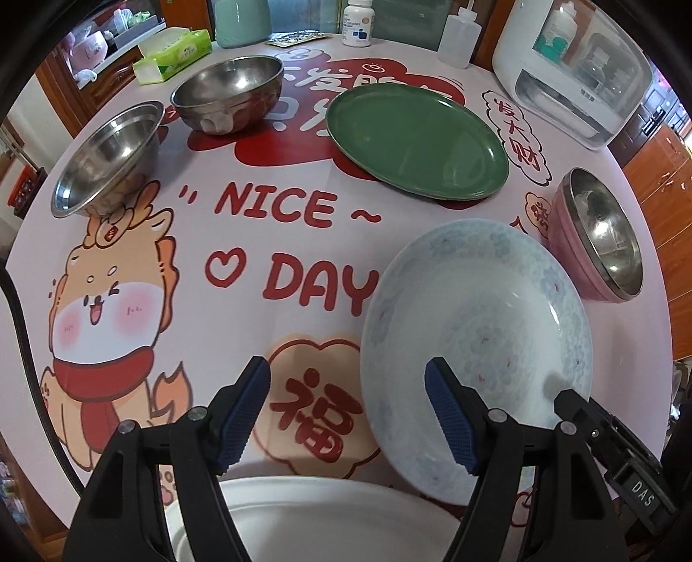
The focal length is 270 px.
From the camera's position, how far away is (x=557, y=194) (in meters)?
0.153

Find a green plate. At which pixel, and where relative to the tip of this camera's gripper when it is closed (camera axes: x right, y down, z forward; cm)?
[414,138], offset (6.7, -18.0, 8.3)

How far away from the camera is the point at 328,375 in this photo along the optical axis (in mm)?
149

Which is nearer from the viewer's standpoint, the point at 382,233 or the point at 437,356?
the point at 437,356

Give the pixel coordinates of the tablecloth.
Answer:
(277,241)

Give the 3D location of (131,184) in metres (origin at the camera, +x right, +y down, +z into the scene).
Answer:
(-0.189, -0.097, 0.164)

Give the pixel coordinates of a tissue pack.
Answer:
[172,52]

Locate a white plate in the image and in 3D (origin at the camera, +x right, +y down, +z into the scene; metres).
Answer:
(312, 519), at (-0.020, 0.138, 0.117)

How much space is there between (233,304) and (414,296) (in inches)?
4.42

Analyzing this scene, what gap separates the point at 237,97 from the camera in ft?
0.505

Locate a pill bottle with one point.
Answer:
(358, 21)

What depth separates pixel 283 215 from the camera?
0.596 feet

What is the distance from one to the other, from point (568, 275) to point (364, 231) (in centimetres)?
16.9

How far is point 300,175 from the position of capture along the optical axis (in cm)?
19.5

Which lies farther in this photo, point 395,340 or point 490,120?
point 490,120

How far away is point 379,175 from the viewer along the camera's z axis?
18.2 cm

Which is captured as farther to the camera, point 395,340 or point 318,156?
point 318,156

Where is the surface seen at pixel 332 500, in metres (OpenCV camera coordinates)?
(-0.006, 0.111, 0.110)

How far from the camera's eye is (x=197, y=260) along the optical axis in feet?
0.546

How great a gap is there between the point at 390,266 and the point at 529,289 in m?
0.116

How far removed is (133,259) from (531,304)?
0.310m

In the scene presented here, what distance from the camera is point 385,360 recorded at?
0.462 ft

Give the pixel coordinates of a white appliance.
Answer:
[575, 73]
